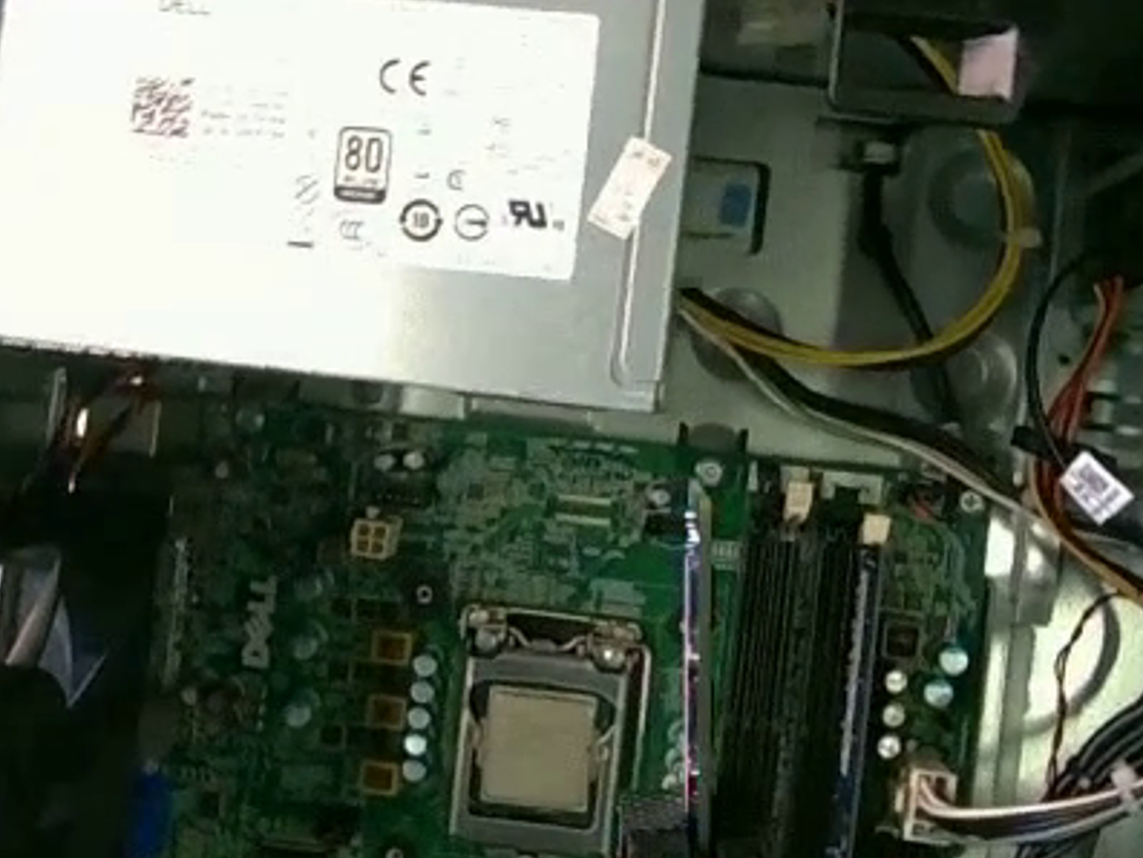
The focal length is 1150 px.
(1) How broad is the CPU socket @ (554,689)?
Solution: The real-world width of the CPU socket @ (554,689) is close to 49 millimeters.
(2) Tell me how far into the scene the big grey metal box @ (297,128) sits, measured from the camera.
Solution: From where the picture was taken, the big grey metal box @ (297,128) is about 183 millimeters away.
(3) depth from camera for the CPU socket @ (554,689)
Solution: The camera is separated from the CPU socket @ (554,689) by 316 millimeters.
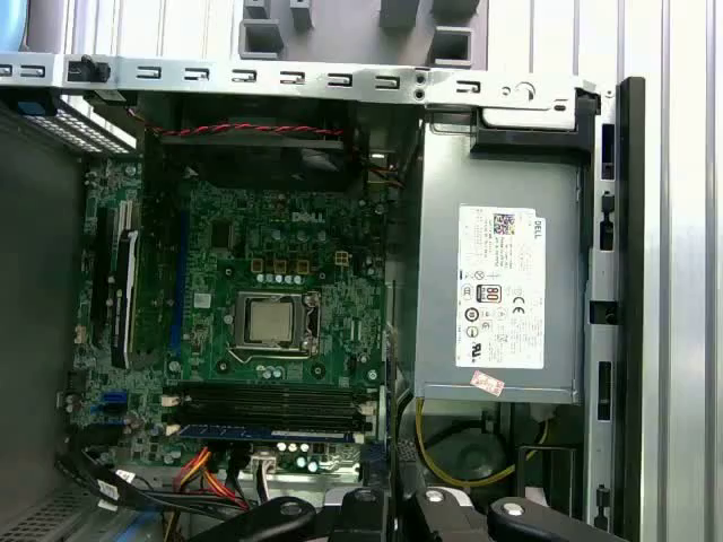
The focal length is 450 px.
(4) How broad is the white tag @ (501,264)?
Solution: The real-world width of the white tag @ (501,264) is close to 41 millimeters.
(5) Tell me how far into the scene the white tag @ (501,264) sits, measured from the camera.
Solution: From where the picture was taken, the white tag @ (501,264) is about 216 millimeters away.
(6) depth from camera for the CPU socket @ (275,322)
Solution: The camera is separated from the CPU socket @ (275,322) by 349 millimeters.
